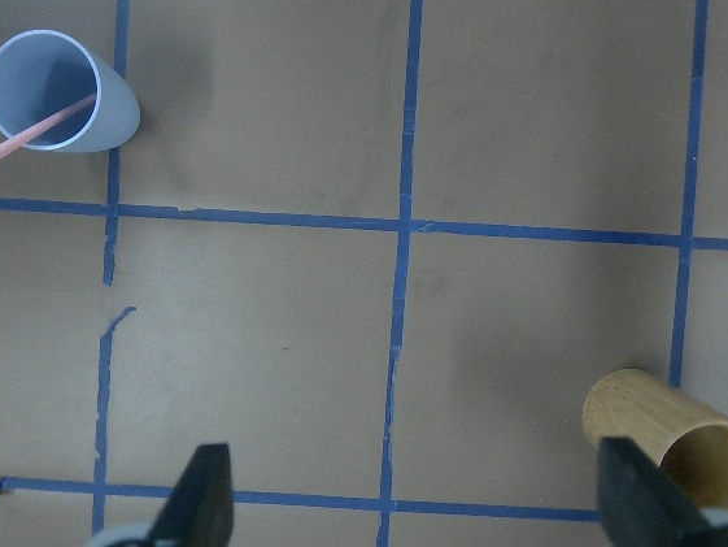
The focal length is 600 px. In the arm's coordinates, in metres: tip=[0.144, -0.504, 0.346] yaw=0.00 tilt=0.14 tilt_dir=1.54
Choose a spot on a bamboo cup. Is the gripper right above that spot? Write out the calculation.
Bamboo cup: at (716, 459)
Where the gripper would land: (380, 314)
Gap right in the image ≈ 0.240 m
Gap up in the image ≈ -0.103 m
Image right, in the arm's axes = (cos(yaw), sin(yaw)) = (cos(0.00), sin(0.00)) = (1.000, 0.000)
Image up, in the arm's axes = (-sin(yaw), cos(yaw)) = (0.000, 1.000)
Move = gap right · image right + gap up · image up = 0.240 · (1.000, 0.000) + (-0.103) · (0.000, 1.000) = (0.240, -0.103) m
Goal = tip + move = (0.144, -0.504) + (0.240, -0.103) = (0.384, -0.607) m
Distance to move = √(0.240² + (-0.103)²) = 0.261 m
Lined up (within 0.02 m)? 0.261 ≥ 0.02, so no
